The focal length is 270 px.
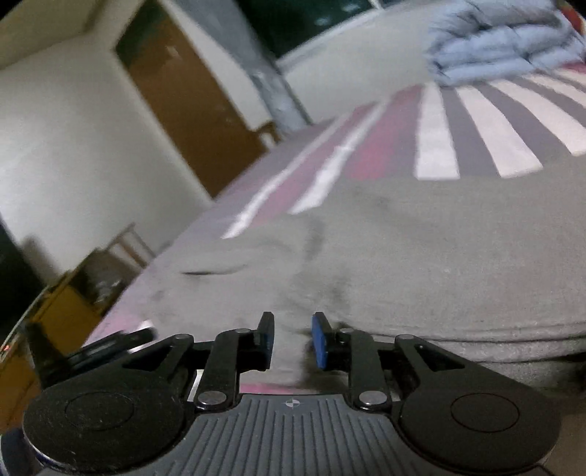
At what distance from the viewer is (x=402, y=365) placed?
0.242 ft

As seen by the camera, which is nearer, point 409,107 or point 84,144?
point 409,107

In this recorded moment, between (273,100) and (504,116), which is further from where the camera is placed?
(273,100)

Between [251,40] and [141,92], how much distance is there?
128.2 cm

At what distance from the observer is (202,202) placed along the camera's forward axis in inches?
99.23

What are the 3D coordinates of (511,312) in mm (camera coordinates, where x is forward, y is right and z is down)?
(114, 122, 33)

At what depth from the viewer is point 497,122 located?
0.912 ft

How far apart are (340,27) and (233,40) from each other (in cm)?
67.7

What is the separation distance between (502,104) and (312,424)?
534 millimetres

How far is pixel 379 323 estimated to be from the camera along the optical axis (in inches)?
6.14

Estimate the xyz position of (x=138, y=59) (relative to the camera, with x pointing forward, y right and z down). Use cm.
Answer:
(167.8, -136.8, -173.4)

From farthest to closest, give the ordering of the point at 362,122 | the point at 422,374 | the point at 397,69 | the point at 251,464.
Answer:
the point at 397,69
the point at 362,122
the point at 422,374
the point at 251,464

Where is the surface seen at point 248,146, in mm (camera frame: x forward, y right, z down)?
(1928, -328, -806)

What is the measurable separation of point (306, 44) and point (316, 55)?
10.4 cm

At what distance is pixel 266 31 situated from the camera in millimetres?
1388

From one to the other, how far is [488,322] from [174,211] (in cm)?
253.6

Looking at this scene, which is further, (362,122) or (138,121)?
(138,121)

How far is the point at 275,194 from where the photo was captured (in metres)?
0.553

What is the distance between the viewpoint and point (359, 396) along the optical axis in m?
0.057

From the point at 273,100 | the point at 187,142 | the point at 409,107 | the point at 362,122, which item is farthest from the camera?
the point at 187,142

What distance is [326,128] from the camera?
0.961 meters

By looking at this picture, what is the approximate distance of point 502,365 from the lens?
0.318ft

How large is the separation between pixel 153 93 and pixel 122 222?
117.5 cm
